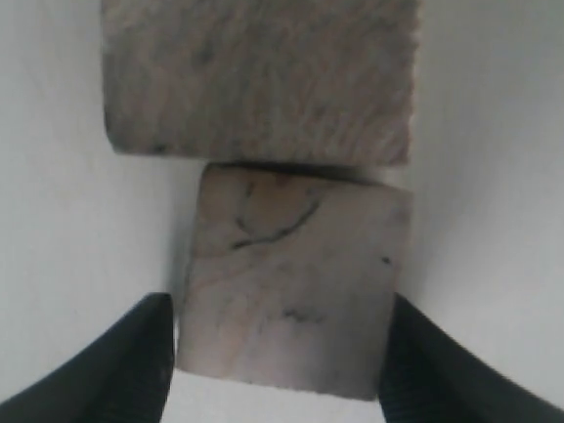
Q1. Point to the smallest cube, then give the depth in m. If it isn't there, say "skip".
A1. (x=293, y=272), 0.084 m

